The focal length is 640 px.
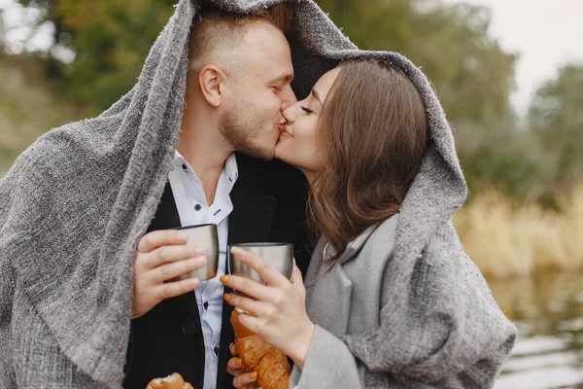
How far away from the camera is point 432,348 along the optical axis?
196 cm

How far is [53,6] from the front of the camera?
2012 centimetres

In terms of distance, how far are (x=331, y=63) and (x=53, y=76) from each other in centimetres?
1997

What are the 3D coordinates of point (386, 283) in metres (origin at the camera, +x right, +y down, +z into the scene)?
(0.33, 0.31, 2.20)

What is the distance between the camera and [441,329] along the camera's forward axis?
197 cm

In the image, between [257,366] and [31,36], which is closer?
[257,366]

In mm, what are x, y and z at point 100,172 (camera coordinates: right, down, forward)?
(-717, -82, 2391)

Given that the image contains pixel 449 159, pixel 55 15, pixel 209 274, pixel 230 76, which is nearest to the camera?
pixel 209 274

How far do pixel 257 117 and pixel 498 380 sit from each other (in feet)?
14.8

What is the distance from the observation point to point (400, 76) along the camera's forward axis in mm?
2607

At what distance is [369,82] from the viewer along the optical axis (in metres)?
2.57

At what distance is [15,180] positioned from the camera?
2398mm

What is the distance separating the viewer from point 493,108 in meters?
21.2

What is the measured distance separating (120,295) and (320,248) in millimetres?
848

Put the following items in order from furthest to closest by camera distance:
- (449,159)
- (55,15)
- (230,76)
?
(55,15), (230,76), (449,159)

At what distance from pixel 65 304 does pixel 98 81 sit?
14952 millimetres

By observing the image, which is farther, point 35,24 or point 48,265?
point 35,24

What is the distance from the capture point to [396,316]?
203 cm

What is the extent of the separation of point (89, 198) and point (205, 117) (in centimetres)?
72

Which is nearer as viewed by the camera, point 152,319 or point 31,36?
point 152,319

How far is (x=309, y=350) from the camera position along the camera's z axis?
2064 mm

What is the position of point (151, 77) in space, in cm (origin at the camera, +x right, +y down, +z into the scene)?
(-54, -45, 244)

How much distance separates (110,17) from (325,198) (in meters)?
14.8
